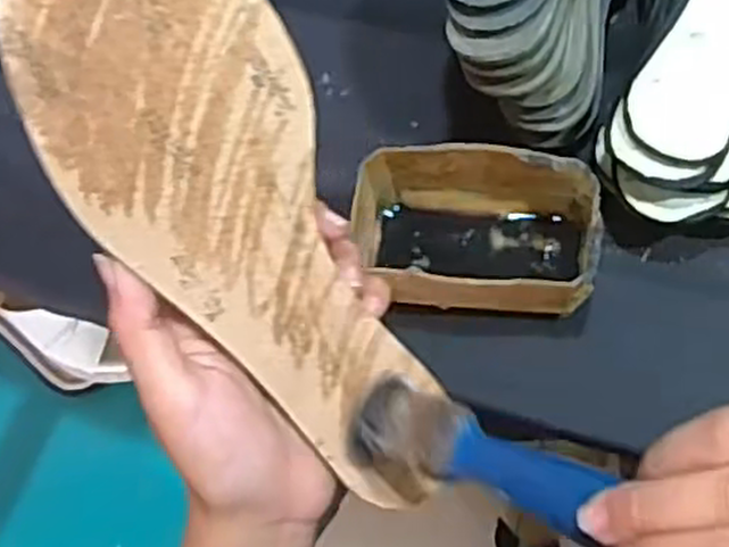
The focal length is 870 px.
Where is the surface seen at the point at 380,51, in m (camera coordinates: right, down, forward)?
(0.011, -0.141, 0.548)

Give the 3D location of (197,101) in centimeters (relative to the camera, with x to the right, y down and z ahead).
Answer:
(-5.3, -5.7, 29.1)

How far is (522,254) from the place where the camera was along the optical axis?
19.13 inches

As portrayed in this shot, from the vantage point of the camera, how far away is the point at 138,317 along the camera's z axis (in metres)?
0.297

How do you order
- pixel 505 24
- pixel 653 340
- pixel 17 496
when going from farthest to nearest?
1. pixel 17 496
2. pixel 653 340
3. pixel 505 24

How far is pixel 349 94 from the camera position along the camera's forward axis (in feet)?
1.775

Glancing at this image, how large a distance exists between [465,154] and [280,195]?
0.558ft

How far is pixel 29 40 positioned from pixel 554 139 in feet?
1.006

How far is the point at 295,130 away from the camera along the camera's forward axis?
1.001ft

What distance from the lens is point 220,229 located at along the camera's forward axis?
304mm

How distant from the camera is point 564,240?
19.01 inches

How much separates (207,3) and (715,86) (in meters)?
0.271

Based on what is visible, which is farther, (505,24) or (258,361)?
(505,24)

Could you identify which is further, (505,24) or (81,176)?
(505,24)

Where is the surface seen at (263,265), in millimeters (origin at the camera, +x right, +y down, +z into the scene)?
(-34, -3, 313)

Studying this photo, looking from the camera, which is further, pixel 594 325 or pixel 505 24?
pixel 594 325

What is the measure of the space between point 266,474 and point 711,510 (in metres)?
0.158

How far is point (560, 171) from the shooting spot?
1.439 ft

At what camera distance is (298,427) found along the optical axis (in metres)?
0.328

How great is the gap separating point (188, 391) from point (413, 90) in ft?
0.959

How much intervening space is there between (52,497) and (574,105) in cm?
60.0

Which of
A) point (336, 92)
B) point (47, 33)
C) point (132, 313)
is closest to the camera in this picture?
point (47, 33)

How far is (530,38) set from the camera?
1.334 feet
